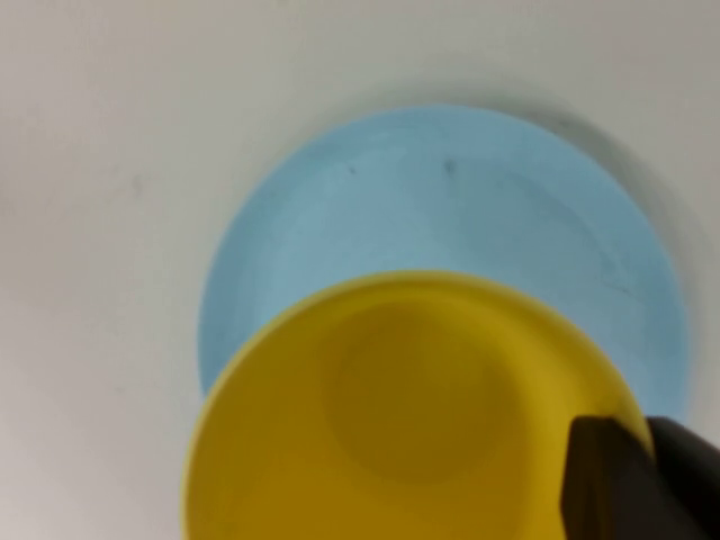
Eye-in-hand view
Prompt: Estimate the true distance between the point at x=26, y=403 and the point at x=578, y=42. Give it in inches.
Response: 10.7

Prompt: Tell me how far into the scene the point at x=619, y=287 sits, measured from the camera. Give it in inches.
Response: 10.4

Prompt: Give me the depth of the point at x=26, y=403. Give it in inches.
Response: 11.4

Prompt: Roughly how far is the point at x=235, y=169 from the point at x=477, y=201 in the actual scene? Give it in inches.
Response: 4.0

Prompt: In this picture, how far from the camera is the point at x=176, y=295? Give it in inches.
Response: 11.2

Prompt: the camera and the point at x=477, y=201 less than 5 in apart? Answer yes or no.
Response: No

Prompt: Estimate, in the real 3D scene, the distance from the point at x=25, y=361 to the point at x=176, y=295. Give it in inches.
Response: 2.8

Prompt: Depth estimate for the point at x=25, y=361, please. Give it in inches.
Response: 11.4

